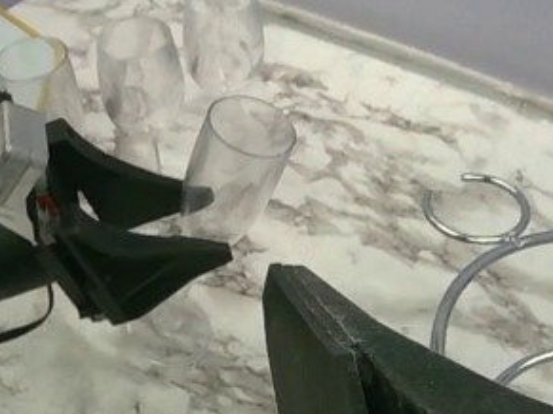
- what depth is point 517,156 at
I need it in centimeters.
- Depth: 72.4 centimeters.
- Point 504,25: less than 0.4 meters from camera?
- no
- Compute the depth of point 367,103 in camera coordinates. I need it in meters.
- It's roughly 0.781 meters from the lens.
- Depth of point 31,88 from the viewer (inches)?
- That's 19.2 inches.
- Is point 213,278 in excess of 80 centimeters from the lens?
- no
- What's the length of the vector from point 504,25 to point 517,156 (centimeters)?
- Roughly 13.7 centimeters.
